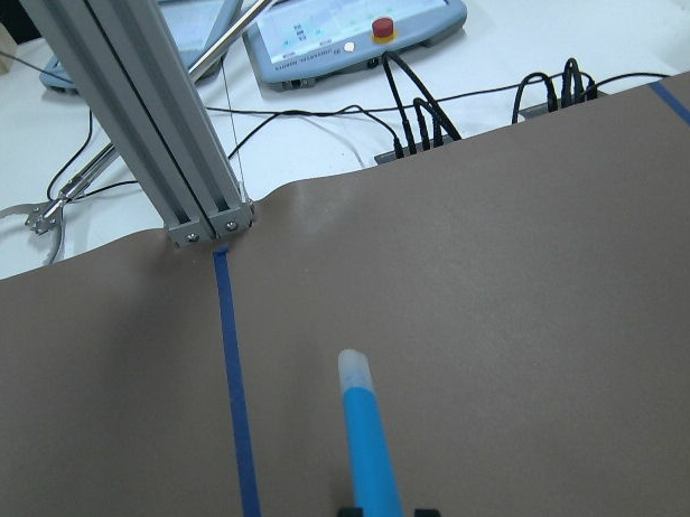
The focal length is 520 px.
**Question:** what's the gap in depth from pixel (681, 328) to pixel (267, 40)
Tell me briefly.
**Answer:** My estimate is 44.4cm.

**Question:** If I'm looking through this camera, how far away is pixel (46, 495)? Tell me briefly.
**Answer:** Approximately 32.4cm.

**Question:** Of pixel (608, 489) and pixel (235, 37), which lies nearer to the camera? Tell me briefly.
**Answer:** Looks like pixel (608, 489).

**Question:** Find the depth of pixel (611, 497). Tell me briefly.
**Answer:** The camera is 27.2cm from pixel (611, 497).

**Question:** Can you estimate how far pixel (235, 37) is from pixel (611, 497)? Tell me briefly.
**Answer:** My estimate is 69.9cm.

